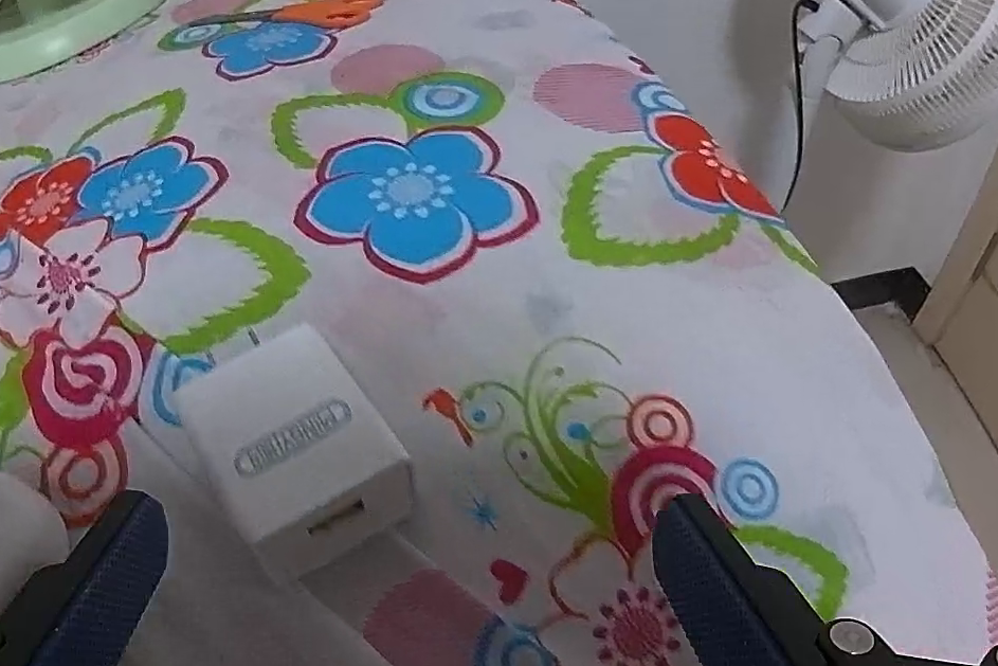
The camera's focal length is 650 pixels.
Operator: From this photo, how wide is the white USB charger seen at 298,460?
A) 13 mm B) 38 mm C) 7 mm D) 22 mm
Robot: B
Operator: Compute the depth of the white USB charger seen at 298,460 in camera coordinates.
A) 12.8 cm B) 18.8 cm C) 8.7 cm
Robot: A
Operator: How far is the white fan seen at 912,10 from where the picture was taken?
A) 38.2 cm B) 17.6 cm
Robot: A
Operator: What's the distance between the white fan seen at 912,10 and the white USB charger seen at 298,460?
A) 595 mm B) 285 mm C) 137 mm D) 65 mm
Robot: A
